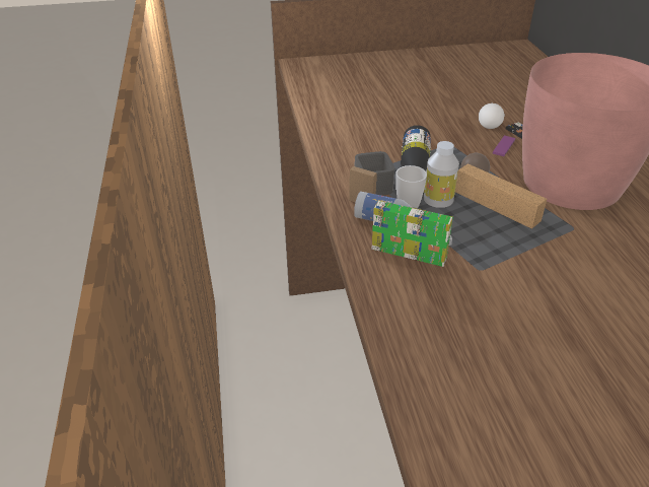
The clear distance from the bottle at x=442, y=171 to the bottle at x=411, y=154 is 18 mm.
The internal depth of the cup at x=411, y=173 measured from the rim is 64 mm.
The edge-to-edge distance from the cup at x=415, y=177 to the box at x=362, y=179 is 35 mm.
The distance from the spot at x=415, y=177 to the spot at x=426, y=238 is 192 mm.
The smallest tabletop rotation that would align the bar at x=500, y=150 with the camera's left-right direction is 60°.
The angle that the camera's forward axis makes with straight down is 51°.
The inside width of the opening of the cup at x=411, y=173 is 52 mm.
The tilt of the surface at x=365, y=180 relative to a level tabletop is 89°.
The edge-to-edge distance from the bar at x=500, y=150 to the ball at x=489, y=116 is 29 mm.
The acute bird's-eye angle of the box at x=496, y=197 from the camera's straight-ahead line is 44°.
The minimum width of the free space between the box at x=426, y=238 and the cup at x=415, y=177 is 102 mm.
